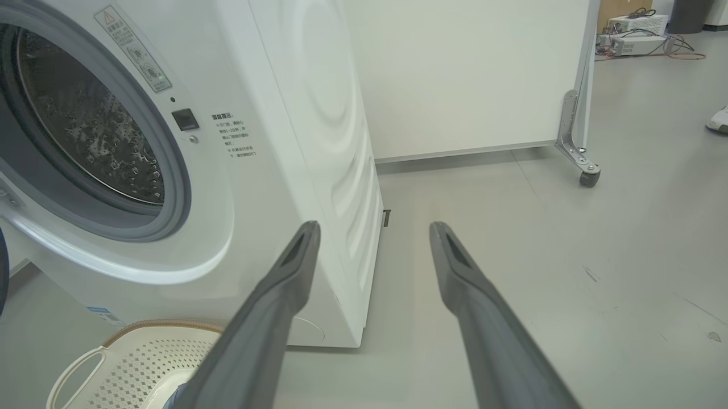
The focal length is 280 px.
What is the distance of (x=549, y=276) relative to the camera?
0.59 m

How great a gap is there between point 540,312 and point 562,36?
73.9 centimetres

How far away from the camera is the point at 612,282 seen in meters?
0.54

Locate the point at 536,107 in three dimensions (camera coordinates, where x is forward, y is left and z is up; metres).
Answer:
(0.845, -0.544, 0.375)

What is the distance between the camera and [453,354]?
0.50m

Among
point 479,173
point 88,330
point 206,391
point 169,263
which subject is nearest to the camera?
point 206,391

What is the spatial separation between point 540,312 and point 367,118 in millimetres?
751

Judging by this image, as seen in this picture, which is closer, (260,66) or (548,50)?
(260,66)

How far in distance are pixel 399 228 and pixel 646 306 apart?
55.5 cm

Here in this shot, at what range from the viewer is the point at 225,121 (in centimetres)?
26.7

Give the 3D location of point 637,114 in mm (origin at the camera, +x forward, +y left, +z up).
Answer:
(1075, -1125, 465)

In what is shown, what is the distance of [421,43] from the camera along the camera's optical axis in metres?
0.79

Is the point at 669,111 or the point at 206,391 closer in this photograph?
the point at 206,391

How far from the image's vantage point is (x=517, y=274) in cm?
61.1

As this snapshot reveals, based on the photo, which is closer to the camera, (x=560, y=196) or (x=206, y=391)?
(x=206, y=391)

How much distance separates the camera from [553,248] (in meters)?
0.64

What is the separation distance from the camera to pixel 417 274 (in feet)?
2.21

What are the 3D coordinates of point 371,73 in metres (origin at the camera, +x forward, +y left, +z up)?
(0.857, -0.031, 0.480)

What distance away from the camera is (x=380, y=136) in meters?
0.98

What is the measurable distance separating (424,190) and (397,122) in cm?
24.8

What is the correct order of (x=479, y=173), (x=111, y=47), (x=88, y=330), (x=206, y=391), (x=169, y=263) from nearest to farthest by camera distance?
(x=206, y=391) → (x=111, y=47) → (x=169, y=263) → (x=88, y=330) → (x=479, y=173)

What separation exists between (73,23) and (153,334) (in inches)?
19.45

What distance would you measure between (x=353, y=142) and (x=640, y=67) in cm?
204.5
